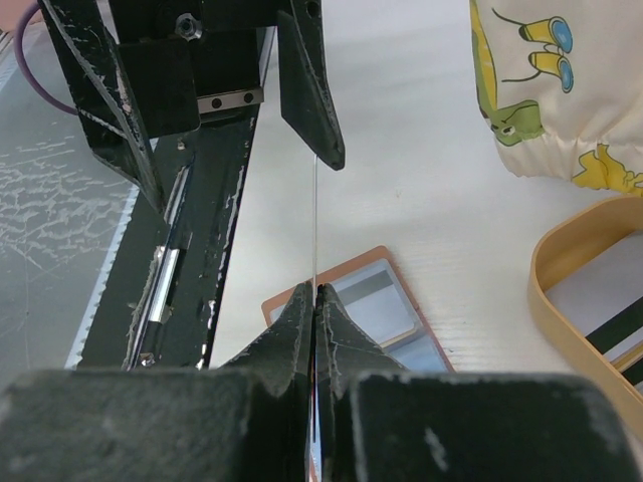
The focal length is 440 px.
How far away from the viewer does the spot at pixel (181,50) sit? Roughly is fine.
9 inches
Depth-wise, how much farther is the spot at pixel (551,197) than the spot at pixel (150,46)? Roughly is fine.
4 inches
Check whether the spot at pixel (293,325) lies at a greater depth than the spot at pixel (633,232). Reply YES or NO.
NO
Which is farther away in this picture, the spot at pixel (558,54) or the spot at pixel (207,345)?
the spot at pixel (207,345)
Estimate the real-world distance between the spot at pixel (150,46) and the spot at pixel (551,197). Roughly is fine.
11 inches
